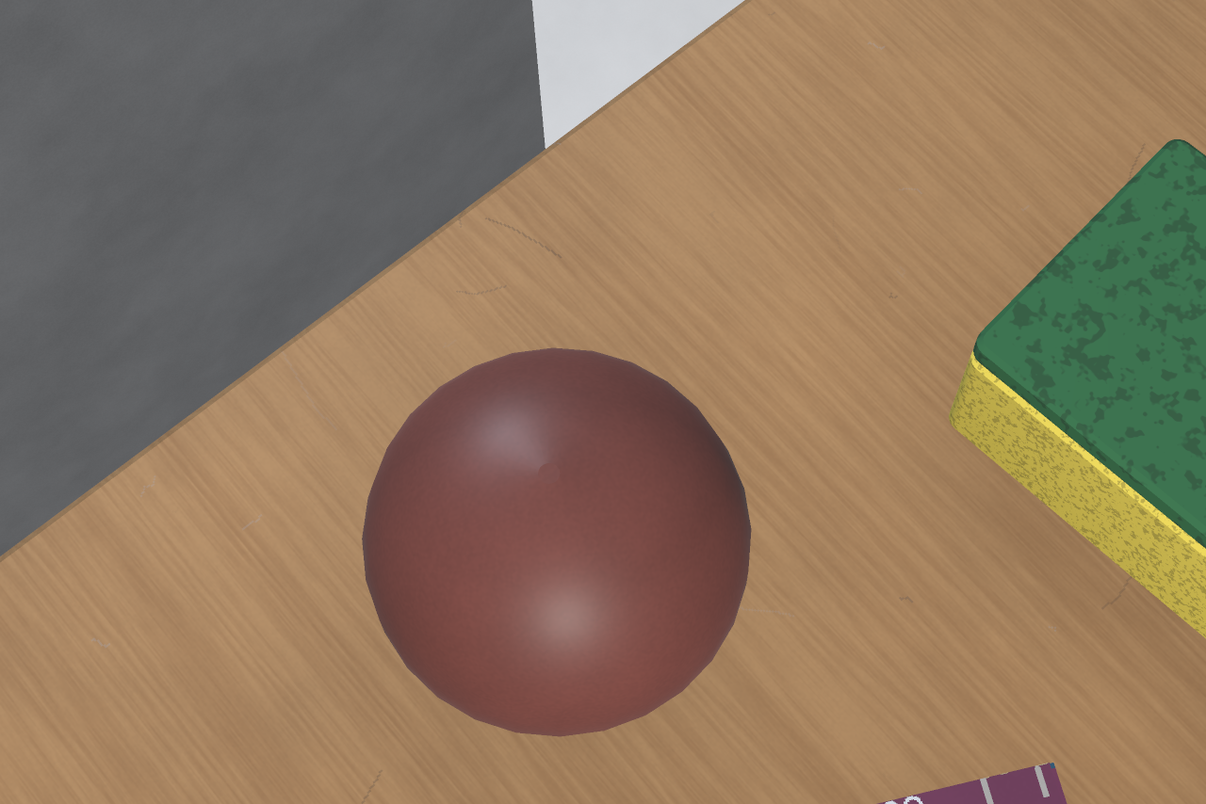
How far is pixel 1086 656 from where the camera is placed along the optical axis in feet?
1.23

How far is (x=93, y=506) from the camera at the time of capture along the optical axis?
1.275 ft

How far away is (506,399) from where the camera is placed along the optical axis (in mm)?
327

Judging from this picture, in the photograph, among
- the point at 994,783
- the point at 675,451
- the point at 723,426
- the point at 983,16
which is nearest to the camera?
the point at 675,451

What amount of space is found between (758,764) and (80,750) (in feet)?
0.41

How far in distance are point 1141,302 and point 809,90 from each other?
3.71 inches

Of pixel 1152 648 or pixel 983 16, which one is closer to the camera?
pixel 1152 648

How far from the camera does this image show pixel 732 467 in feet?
1.12

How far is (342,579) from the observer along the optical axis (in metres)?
0.38

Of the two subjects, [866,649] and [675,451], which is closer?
[675,451]

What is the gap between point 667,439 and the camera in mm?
328

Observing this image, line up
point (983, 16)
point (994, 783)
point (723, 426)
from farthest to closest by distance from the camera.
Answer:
point (983, 16), point (723, 426), point (994, 783)

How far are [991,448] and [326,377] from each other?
130 mm

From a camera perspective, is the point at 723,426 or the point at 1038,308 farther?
the point at 723,426

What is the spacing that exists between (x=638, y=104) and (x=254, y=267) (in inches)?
18.46

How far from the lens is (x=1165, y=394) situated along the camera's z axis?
0.35m

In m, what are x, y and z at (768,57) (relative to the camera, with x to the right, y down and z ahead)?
(0.035, -0.072, 0.424)

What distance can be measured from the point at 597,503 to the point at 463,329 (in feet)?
0.31

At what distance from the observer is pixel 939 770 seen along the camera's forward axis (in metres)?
0.37

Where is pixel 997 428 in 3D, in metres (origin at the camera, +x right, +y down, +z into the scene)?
(0.073, 0.005, 0.375)

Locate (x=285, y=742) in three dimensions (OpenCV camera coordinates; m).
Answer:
(-0.058, 0.062, 0.370)

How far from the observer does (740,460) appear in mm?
390
